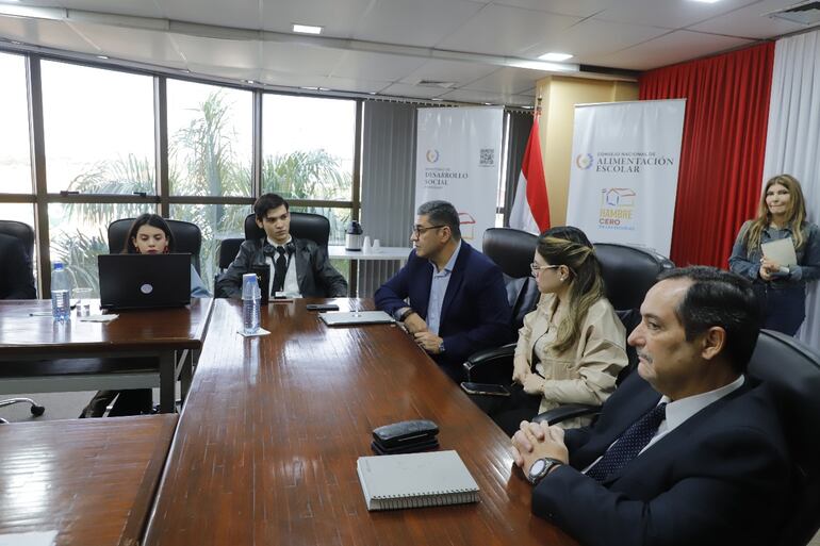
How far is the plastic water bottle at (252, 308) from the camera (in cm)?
233.2
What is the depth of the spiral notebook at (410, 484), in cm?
110.1
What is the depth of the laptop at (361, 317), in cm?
254.1
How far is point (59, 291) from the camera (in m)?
2.422
